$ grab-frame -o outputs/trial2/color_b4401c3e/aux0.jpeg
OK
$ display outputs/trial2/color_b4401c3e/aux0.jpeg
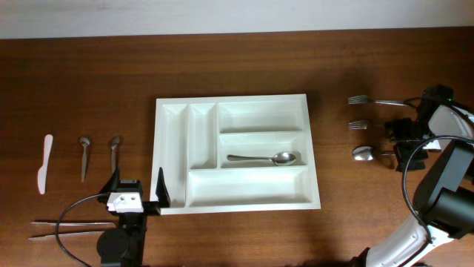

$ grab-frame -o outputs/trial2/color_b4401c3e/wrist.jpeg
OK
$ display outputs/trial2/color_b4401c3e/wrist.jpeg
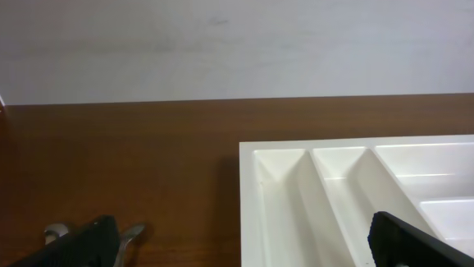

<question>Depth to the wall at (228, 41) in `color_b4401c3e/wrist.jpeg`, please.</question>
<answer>The camera sees the wall at (228, 41) in `color_b4401c3e/wrist.jpeg` at a depth of 54.8 cm.</answer>
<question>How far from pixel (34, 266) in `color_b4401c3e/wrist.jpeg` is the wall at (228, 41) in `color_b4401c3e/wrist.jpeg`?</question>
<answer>The wall at (228, 41) in `color_b4401c3e/wrist.jpeg` and pixel (34, 266) in `color_b4401c3e/wrist.jpeg` sit about 53.4 cm from each other.</answer>
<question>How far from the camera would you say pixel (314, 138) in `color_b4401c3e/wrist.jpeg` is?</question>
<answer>From the lens, pixel (314, 138) in `color_b4401c3e/wrist.jpeg` is about 45.9 cm away.</answer>
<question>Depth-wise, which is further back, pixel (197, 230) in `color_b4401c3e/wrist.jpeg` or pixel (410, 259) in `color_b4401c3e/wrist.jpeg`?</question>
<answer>Of pixel (197, 230) in `color_b4401c3e/wrist.jpeg` and pixel (410, 259) in `color_b4401c3e/wrist.jpeg`, the one farther from the camera is pixel (197, 230) in `color_b4401c3e/wrist.jpeg`.</answer>
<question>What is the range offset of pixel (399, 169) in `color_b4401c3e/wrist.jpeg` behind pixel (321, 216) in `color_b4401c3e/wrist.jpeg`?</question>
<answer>Relative to pixel (321, 216) in `color_b4401c3e/wrist.jpeg`, pixel (399, 169) in `color_b4401c3e/wrist.jpeg` is further back by 7.7 cm.</answer>
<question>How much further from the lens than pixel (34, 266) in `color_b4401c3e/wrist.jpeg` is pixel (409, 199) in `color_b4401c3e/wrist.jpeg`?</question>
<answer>Taking pixel (34, 266) in `color_b4401c3e/wrist.jpeg` as the reference, pixel (409, 199) in `color_b4401c3e/wrist.jpeg` is farther away by 19.7 cm.</answer>
